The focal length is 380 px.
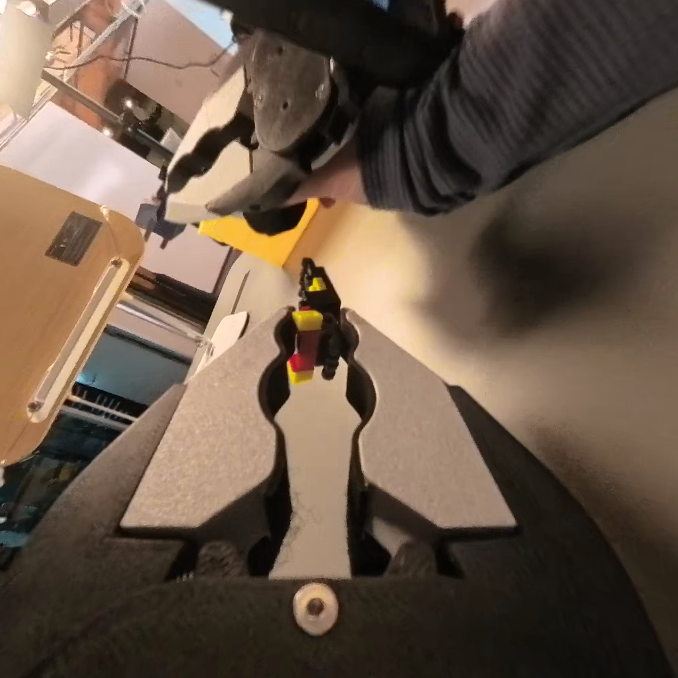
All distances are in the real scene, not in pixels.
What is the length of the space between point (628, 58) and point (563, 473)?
0.14 m

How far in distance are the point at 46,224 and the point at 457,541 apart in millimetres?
592

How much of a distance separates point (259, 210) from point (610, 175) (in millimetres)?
154

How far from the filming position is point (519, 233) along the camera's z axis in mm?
171

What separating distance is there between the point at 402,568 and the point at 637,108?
7.14 inches

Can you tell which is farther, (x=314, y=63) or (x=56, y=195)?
(x=56, y=195)

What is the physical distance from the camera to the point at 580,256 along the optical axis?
0.14 meters

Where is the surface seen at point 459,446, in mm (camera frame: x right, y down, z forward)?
(25, 23, 80)

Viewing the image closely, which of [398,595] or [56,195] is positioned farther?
[56,195]

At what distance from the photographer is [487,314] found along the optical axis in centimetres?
16.4

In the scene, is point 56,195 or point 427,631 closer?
point 427,631

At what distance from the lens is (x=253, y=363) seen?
101 millimetres

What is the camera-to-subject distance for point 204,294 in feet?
9.97

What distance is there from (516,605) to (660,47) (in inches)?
6.61

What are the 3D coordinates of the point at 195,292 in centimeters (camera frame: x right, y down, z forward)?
(-117.8, -36.8, 301.6)

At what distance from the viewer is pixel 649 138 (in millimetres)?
142

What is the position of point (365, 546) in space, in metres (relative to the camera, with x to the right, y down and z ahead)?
(0.010, 0.088, 0.157)

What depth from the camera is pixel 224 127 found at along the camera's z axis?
21.4 centimetres

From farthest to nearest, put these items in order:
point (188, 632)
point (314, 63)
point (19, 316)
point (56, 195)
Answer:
point (56, 195) > point (19, 316) > point (314, 63) > point (188, 632)

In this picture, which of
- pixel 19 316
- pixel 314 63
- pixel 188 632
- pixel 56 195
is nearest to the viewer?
pixel 188 632

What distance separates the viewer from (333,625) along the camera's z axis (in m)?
0.05

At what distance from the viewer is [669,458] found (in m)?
0.10

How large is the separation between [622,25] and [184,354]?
4.46 m
